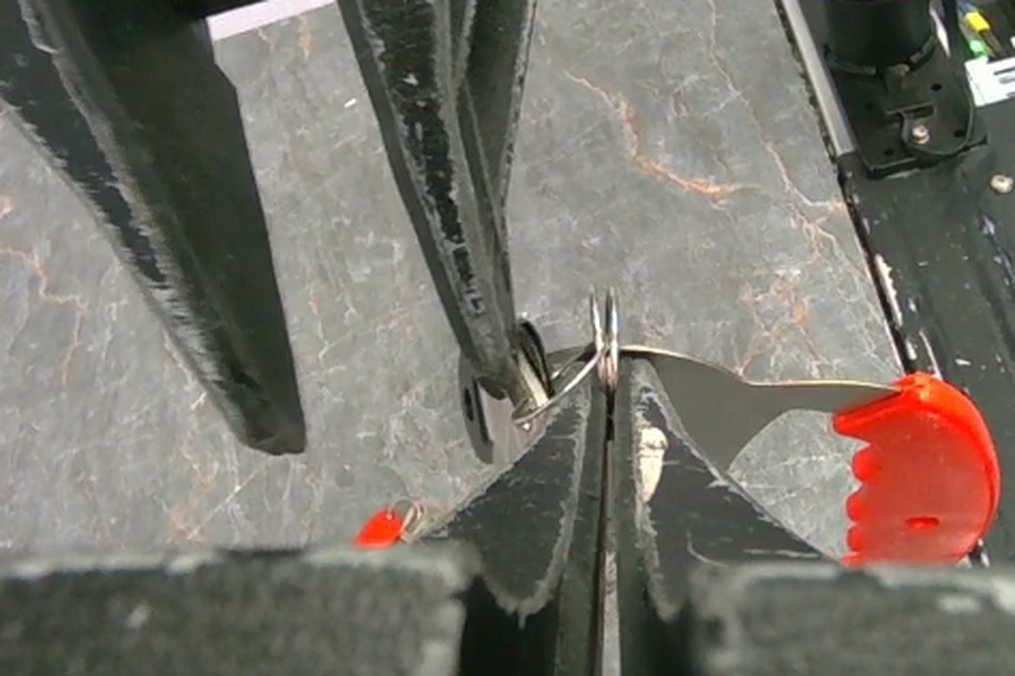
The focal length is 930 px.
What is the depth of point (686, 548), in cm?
7.8
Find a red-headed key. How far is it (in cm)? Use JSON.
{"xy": [926, 463], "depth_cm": 16.4}
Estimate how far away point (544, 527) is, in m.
0.08
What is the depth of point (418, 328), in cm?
55.4
